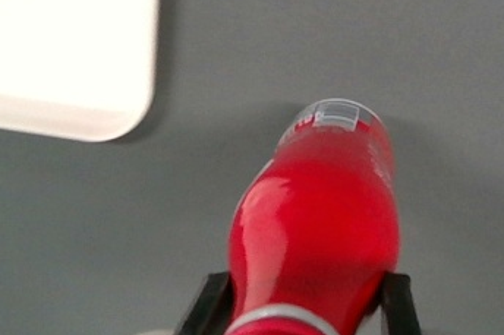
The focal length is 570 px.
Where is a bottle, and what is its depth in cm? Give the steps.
Location: (317, 227)
Edges: (230, 271), (373, 301)
Apparent span = sqrt((373 - 230)^2 + (301 - 271)^2) = 146 px
Physical span ≈ 3.8 cm
Depth = focal length * physical span / apparent span = 570 * 3.8 / 146 = 14.8 cm
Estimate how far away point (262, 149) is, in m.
0.334
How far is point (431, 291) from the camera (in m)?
0.350
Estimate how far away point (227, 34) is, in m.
0.320
